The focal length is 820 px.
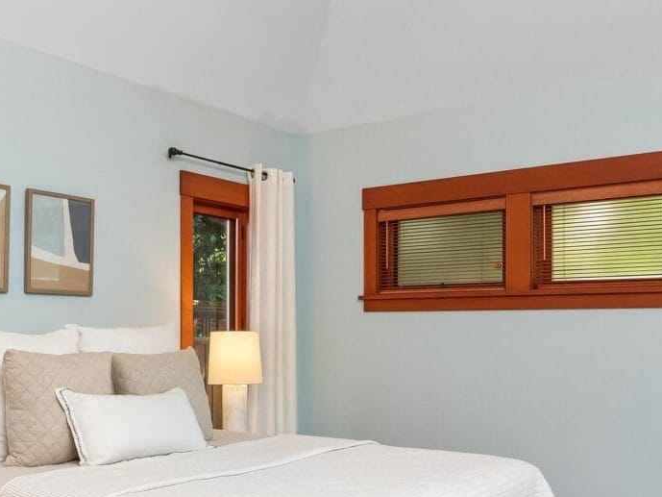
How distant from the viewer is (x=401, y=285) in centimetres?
504

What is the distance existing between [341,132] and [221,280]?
48.1 inches

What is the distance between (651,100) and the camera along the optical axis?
4237mm

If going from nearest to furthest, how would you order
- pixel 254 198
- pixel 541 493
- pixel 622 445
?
1. pixel 541 493
2. pixel 622 445
3. pixel 254 198

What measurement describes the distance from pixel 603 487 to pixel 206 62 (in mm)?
3073

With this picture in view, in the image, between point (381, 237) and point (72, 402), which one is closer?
point (72, 402)

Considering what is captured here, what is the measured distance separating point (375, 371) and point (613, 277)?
1.49 m

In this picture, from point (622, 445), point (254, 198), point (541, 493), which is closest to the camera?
point (541, 493)

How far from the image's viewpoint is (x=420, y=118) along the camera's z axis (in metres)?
4.98

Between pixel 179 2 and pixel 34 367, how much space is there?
206cm

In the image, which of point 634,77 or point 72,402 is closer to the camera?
point 72,402

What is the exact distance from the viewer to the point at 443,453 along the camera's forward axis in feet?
9.75

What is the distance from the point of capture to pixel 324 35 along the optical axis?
194 inches

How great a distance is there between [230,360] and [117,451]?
4.91 ft

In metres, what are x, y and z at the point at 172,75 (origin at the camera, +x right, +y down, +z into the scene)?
(-0.86, -0.91, 4.46)

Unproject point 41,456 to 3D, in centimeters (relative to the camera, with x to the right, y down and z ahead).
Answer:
(-101, 73, 276)

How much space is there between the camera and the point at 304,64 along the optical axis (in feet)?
16.5

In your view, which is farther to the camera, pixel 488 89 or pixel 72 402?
pixel 488 89

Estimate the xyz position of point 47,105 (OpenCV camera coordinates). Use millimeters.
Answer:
(-1336, -660, 3876)

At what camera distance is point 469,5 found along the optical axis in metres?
4.40

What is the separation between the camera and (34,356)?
2951 millimetres

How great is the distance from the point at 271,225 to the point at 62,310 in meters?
1.46

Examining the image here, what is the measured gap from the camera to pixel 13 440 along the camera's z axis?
2.79 meters
